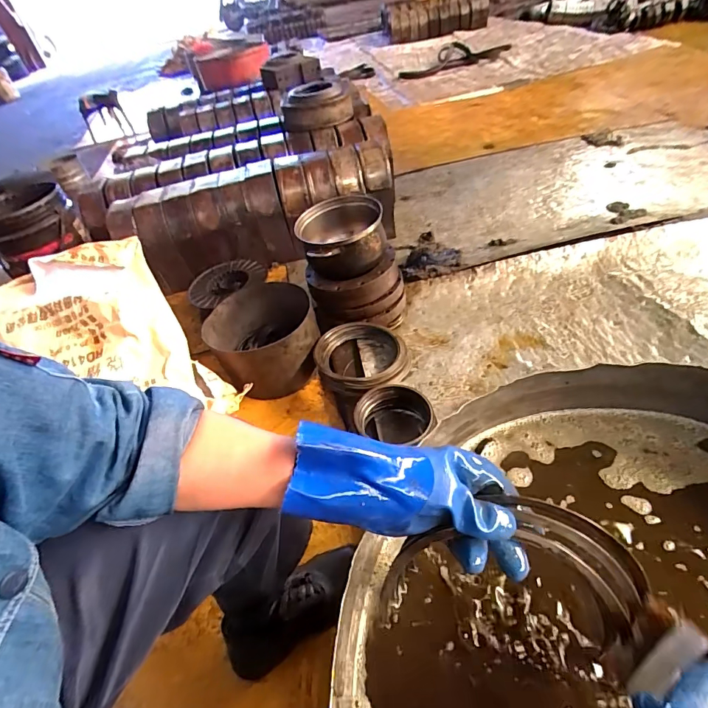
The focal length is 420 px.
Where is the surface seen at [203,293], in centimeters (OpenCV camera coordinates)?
(-43.1, -17.5, 120.8)

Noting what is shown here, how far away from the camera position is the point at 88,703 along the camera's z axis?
37.3cm

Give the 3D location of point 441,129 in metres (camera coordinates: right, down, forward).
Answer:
(0.482, -1.234, 2.289)

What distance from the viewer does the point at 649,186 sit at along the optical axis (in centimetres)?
147.9

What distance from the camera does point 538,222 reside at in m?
1.417

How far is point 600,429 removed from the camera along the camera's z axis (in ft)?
1.681

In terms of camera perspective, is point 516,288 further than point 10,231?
No

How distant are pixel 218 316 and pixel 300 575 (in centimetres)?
66.4

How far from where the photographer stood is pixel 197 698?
25.05 inches

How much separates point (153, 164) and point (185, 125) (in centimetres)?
74.5

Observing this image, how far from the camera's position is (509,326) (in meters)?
1.035

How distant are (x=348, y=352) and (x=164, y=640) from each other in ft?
2.117

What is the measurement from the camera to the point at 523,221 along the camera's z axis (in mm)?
1412

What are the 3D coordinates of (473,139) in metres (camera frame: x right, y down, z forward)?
(0.558, -1.002, 1.946)

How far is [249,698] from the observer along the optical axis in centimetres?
62.4

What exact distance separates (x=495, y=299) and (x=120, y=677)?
3.367ft

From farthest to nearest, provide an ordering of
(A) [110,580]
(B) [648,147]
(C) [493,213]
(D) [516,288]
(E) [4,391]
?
(B) [648,147], (C) [493,213], (D) [516,288], (A) [110,580], (E) [4,391]

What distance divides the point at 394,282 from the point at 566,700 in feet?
2.733

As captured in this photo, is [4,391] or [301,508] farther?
[301,508]

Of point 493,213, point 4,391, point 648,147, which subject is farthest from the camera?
point 648,147

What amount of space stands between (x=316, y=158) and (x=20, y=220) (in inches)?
39.18

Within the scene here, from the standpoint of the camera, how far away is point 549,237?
1343 mm
